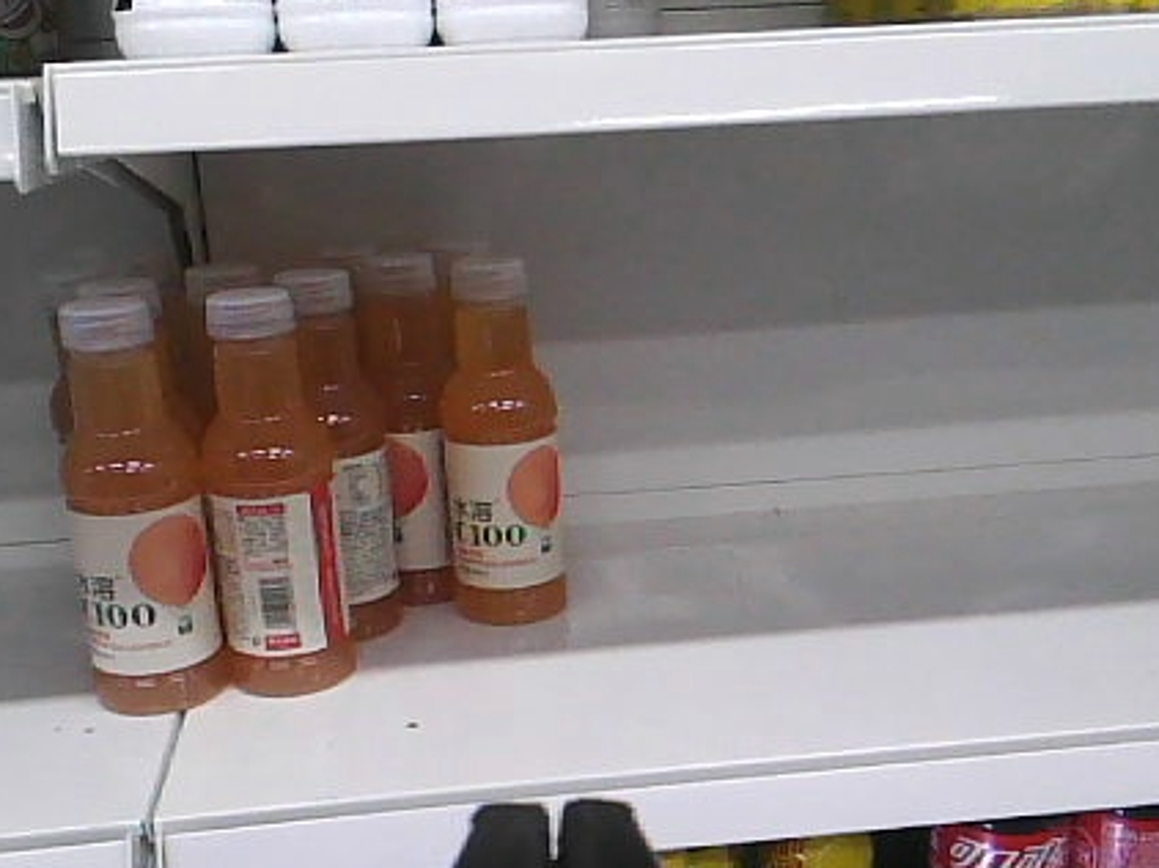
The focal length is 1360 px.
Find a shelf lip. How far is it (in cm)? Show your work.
Pixel: (113, 108)
Endpoints: (739, 33), (743, 121)
Span in pixels = √((743 − 739)² + (121 − 33)²) = 88 px
Actual span ≈ 3.0 cm
Distance from the camera = focal length × actual span / span in pixels = 1360 × 3.0 / 88 = 46.4 cm
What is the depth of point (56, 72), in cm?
46.0
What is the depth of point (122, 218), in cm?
82.5
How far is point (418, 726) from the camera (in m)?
0.651
